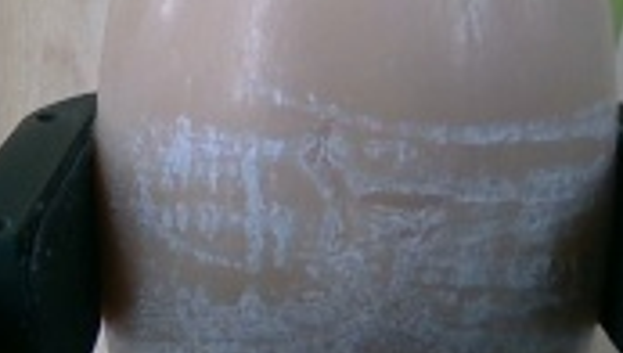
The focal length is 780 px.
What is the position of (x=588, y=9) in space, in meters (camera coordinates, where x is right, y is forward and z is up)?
(0.025, 0.073, 0.016)

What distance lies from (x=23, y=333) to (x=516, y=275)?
1.72 inches

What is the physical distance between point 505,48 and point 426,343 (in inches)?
1.06

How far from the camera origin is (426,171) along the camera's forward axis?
6.7 centimetres

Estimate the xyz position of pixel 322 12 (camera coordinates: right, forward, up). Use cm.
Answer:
(0.1, 6.4, 1.4)

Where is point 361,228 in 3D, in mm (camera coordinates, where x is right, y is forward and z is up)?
(4, 68, -4)

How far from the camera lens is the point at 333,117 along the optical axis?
6.5cm

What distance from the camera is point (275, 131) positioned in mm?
65

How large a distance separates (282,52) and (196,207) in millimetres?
15

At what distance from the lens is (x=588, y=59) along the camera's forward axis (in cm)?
7.3

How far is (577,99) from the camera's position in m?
0.07

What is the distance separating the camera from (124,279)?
7.4cm

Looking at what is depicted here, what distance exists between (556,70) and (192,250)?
0.04 meters

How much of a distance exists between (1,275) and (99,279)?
18 millimetres

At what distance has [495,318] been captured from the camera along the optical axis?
7.2cm

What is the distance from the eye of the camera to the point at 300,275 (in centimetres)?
6.8

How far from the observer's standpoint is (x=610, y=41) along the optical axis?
7.7 centimetres

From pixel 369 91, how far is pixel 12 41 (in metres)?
0.14
